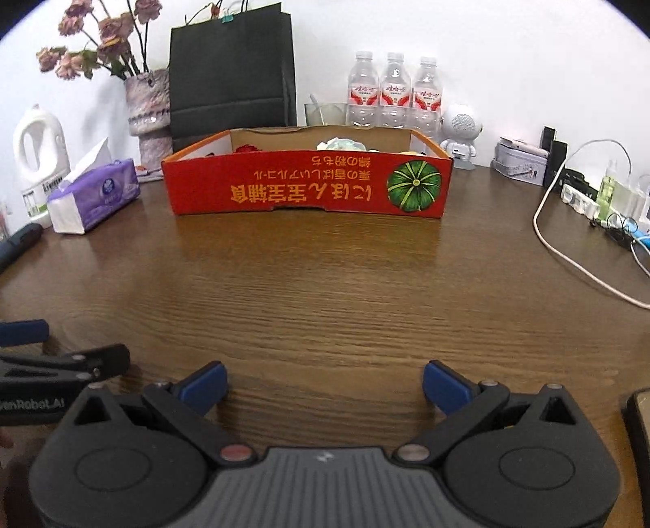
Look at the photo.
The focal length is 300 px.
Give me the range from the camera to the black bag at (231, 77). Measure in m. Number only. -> 0.43
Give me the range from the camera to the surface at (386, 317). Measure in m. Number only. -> 0.19
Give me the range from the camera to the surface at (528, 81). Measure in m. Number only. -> 0.42
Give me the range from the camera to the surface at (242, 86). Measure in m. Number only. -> 0.45
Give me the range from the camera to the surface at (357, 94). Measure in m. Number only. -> 0.48
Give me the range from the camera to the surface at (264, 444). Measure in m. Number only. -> 0.12
